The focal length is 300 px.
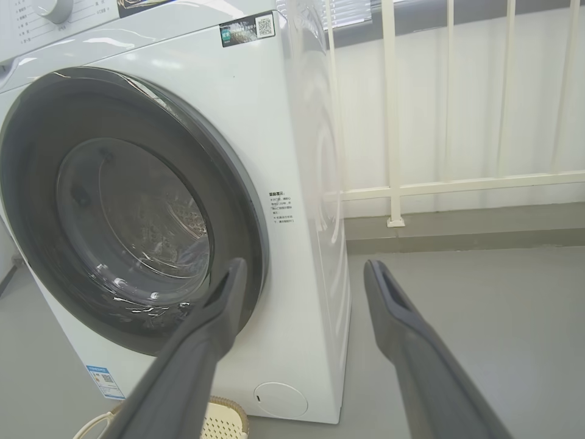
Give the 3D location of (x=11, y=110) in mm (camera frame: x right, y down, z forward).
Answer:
(-410, -160, 437)

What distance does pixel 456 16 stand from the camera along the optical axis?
109.0cm

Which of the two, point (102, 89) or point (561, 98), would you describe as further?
point (561, 98)

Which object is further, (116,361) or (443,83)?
(443,83)

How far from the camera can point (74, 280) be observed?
0.558 metres

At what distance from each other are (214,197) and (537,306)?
0.944m

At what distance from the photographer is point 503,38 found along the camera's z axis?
107.1cm

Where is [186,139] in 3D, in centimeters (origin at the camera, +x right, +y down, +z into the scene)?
(-13.1, -9.8, 38.0)

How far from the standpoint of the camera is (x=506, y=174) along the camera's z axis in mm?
1216

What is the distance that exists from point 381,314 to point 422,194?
1423 mm

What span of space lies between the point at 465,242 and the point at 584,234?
1.341 feet

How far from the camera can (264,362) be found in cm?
54.1

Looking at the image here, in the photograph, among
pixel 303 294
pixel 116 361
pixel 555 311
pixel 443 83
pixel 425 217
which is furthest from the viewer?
pixel 425 217

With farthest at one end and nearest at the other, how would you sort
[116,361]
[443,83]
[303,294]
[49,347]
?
[443,83] > [49,347] > [116,361] > [303,294]

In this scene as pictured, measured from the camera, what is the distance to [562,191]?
1235 mm

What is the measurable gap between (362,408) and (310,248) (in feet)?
1.398

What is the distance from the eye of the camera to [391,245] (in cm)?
125.3

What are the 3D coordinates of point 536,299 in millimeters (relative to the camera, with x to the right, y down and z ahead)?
(723, 236, 838)

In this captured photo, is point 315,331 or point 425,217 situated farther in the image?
point 425,217

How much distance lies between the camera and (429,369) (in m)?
0.064

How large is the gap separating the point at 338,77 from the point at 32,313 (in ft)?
5.393

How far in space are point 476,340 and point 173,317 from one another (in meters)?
0.738

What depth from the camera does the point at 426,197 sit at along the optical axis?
1385 mm
